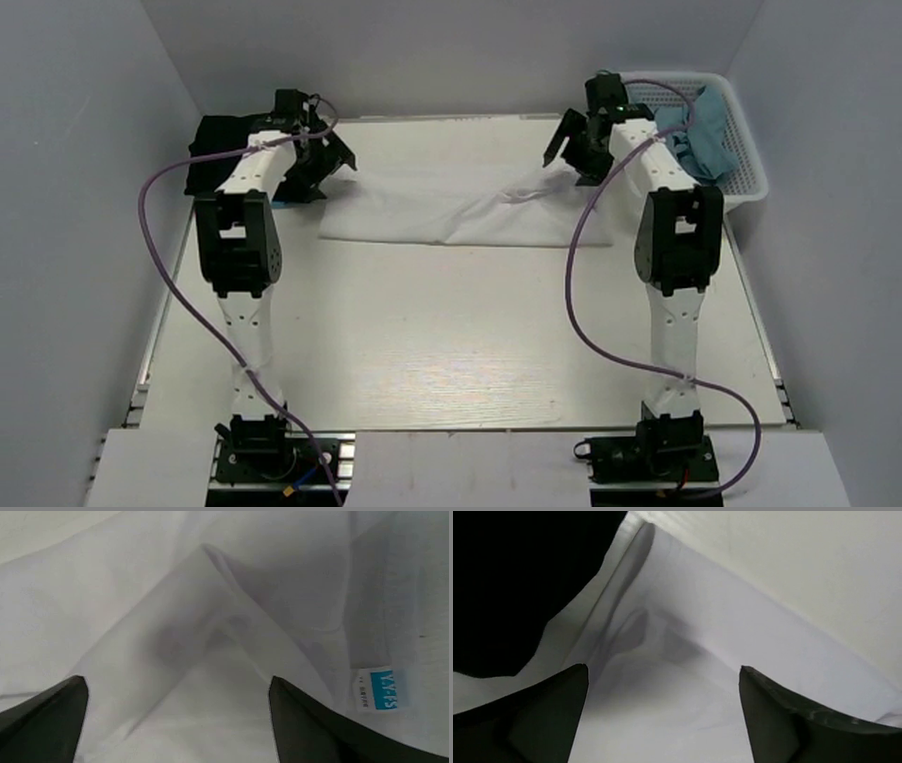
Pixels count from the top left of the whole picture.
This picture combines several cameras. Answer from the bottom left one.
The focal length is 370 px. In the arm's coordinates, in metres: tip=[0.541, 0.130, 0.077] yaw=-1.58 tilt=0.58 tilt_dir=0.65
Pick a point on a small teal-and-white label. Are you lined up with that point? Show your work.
Small teal-and-white label: pixel (384, 690)
Where the gripper would land: (221, 633)
Gap right in the picture ≈ 0.083 m
Gap up in the picture ≈ -0.017 m
Picture right, in the arm's axes = (cos(yaw), sin(yaw)) = (cos(-1.58), sin(-1.58)) = (-0.009, -1.000)
Picture up, in the arm's axes = (-sin(yaw), cos(yaw)) = (1.000, -0.009)
Move = gap right × picture right + gap up × picture up = 0.083 × (-0.009, -1.000) + (-0.017) × (1.000, -0.009) = (-0.018, -0.083) m
Goal = tip + move = (0.541, 0.130) + (-0.018, -0.083) = (0.523, 0.047) m
Distance to move = √((-0.018)² + (-0.083)²) = 0.085 m
Lined up (within 0.02 m)? 0.085 ≥ 0.02, so no
